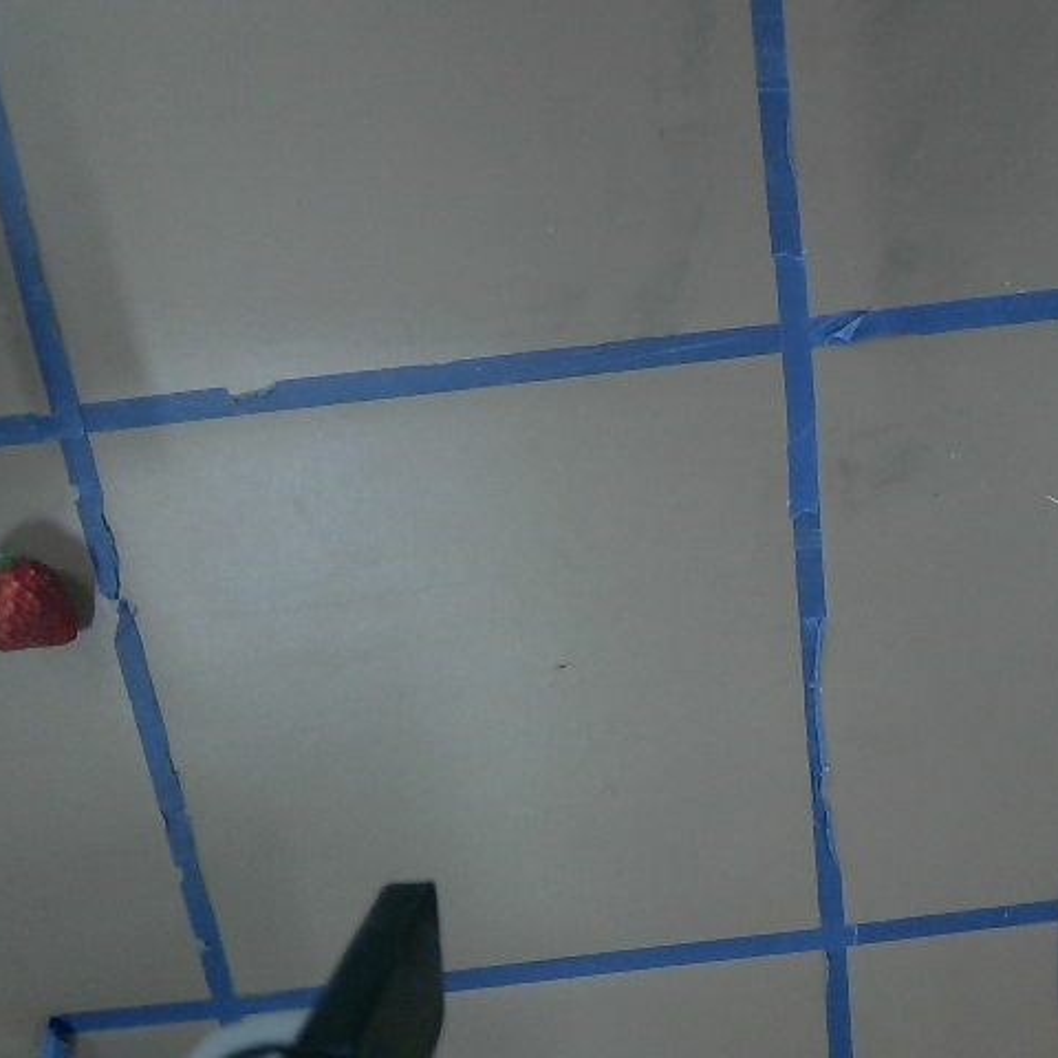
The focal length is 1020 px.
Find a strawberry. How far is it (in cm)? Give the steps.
Location: (14, 607)
Endpoints: (17, 556), (17, 649)
Size in the image = 649 - 556 = 93 px
True size: about 3.0 cm
Depth = focal length * true size / size in the image = 1020 * 3.0 / 93 = 32.9 cm
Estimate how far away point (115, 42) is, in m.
0.306
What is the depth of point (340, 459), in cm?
34.4
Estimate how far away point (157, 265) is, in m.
0.324
